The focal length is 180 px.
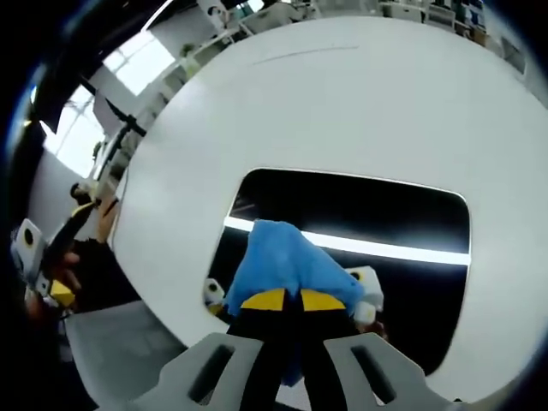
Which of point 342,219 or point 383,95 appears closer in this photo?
point 342,219

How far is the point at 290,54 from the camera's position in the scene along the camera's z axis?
32.7 centimetres

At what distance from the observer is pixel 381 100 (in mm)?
177

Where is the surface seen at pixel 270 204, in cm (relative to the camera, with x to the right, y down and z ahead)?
(-1.3, -0.5, 17.0)

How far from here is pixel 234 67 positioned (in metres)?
0.427

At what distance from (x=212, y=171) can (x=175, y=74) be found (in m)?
4.861

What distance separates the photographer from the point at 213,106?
0.328 meters

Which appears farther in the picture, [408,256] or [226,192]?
[226,192]

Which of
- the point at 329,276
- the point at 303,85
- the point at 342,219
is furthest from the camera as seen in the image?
the point at 303,85

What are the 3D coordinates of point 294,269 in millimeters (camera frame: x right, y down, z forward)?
(7, 39, 114)

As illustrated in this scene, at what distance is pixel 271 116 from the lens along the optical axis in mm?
233

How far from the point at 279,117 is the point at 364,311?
0.789ft

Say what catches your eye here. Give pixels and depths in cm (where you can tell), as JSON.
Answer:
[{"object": "blue cleaning cloth", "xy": [282, 265], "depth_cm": 11.6}, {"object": "dark mirror", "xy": [360, 214]}]

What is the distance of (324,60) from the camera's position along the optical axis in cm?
26.2

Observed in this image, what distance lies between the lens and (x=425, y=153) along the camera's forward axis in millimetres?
134

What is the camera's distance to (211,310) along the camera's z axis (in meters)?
0.151

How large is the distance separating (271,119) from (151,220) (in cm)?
26.1

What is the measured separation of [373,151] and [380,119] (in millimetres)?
53
